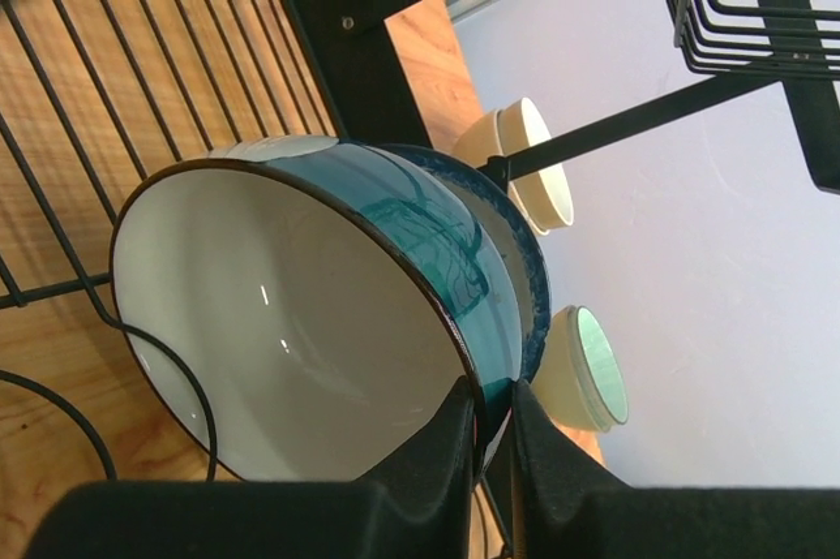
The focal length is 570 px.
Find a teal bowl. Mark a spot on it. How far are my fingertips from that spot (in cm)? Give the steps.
Where the fingertips would meet: pixel (492, 388), depth ≈ 14.9 cm
Teal bowl: pixel (311, 272), depth ≈ 16.1 cm
Forward = object depth − fingertip depth = 16.1 − 14.9 = 1.2 cm
Right of the fingertips ≈ -5.2 cm
Down from the fingertips ≈ -3.2 cm
Distance = √(forward² + right² + down²) = √(1.2² + (-5.2)² + (-3.2)²) = 6.2 cm
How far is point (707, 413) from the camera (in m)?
0.72
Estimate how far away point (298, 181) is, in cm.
11.7
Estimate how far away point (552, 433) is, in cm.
10.3
